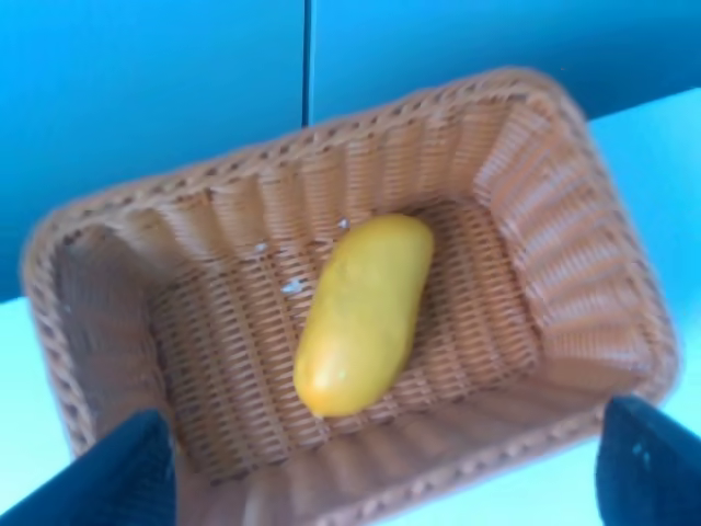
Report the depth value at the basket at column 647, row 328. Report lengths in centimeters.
approx. 33.3 centimeters

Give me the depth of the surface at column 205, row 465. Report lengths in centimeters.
approx. 37.0 centimeters

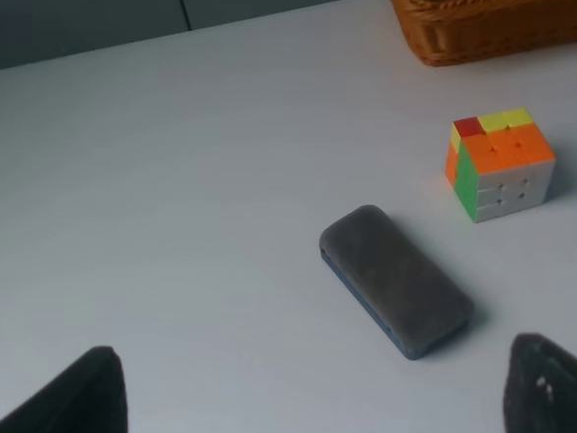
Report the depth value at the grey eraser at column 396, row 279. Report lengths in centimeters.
approx. 40.5 centimeters

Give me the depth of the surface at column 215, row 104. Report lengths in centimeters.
approx. 57.3 centimeters

